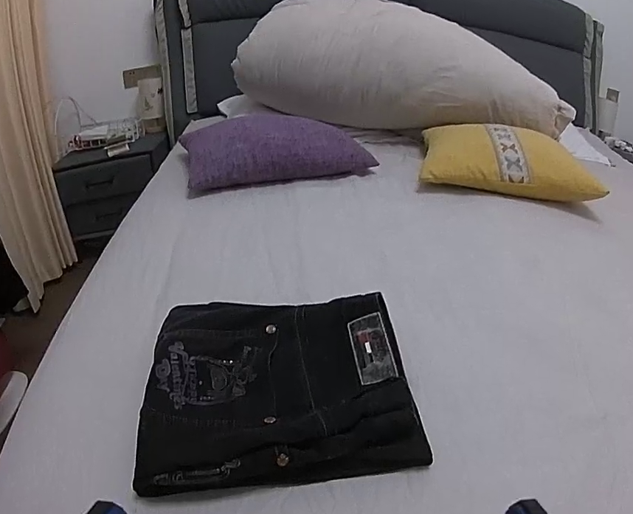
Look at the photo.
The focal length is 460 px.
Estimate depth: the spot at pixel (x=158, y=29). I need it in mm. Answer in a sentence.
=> The distance from the camera to the spot at pixel (x=158, y=29) is 1900 mm.
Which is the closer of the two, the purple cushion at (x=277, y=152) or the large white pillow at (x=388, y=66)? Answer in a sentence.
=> Weighing the purple cushion at (x=277, y=152) against the large white pillow at (x=388, y=66) for camera distance, the nearer is the purple cushion.
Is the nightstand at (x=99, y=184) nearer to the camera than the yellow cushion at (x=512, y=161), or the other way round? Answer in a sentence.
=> Depth-wise, of the yellow cushion at (x=512, y=161) and the nightstand at (x=99, y=184), the nearer is the yellow cushion.
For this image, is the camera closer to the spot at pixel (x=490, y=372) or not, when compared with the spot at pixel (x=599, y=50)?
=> Yep.
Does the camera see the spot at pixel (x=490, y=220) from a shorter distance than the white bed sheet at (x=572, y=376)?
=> Nope.
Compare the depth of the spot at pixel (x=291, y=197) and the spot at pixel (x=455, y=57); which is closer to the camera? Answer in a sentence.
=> Between the spot at pixel (x=291, y=197) and the spot at pixel (x=455, y=57), the lens is nearest to the spot at pixel (x=291, y=197).
